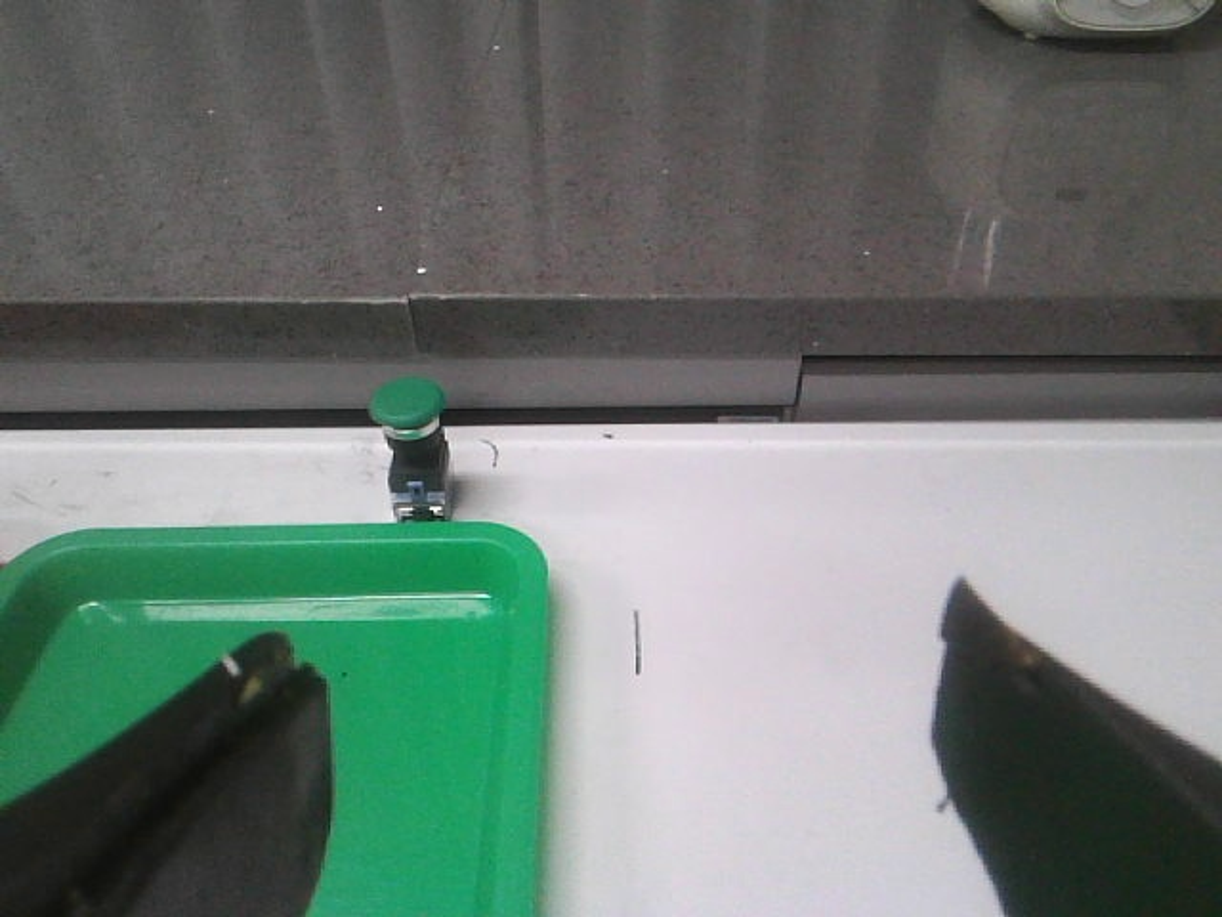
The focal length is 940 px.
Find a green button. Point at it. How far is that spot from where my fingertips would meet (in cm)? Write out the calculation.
Where the fingertips would meet: pixel (629, 694), depth ≈ 11.7 cm
Green button: pixel (409, 402), depth ≈ 47.9 cm
Forward = object depth - fingertip depth = 47.9 - 11.7 = 36.2 cm
Right of the fingertips ≈ -10.2 cm
Down from the fingertips ≈ -4.9 cm
Straight-line distance = √(forward² + right² + down²) = √(36.2² + (-10.2)² + (-4.9)²) = 37.9 cm
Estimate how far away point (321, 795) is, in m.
0.116
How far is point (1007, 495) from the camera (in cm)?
52.8
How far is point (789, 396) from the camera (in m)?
0.580
